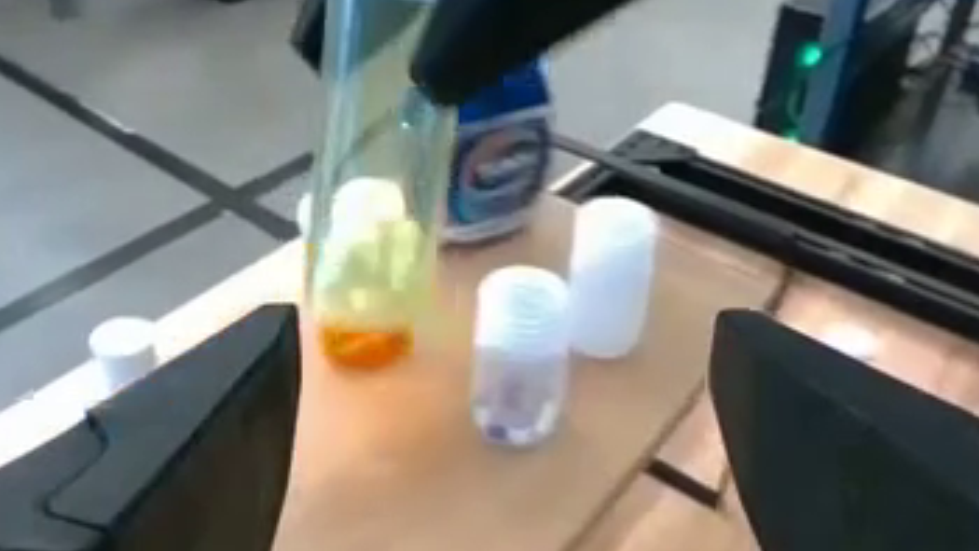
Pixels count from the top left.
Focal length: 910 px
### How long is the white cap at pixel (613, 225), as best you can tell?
I make the white cap at pixel (613, 225) about 2.6 inches.

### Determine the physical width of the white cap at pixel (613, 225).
Roughly 1.2 inches.

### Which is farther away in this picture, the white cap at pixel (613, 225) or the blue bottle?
The blue bottle is more distant.

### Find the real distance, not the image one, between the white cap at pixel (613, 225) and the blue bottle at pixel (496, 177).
Best guess: 3.2 inches.

